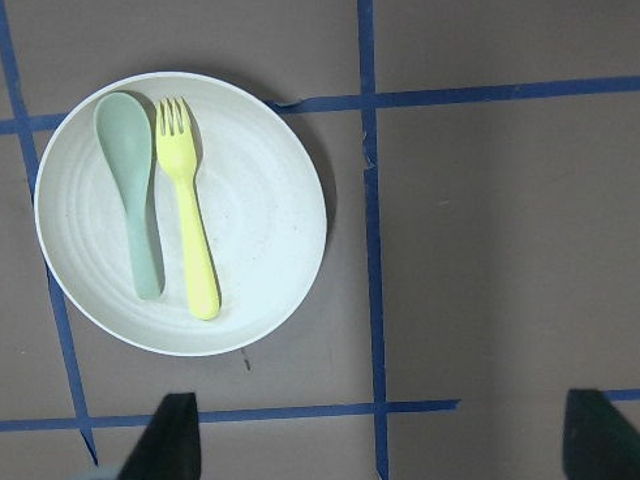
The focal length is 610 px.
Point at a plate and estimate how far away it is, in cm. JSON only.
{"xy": [262, 208], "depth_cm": 43.3}
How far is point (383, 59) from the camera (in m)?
0.41
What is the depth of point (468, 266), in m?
0.45
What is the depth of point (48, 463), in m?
0.50
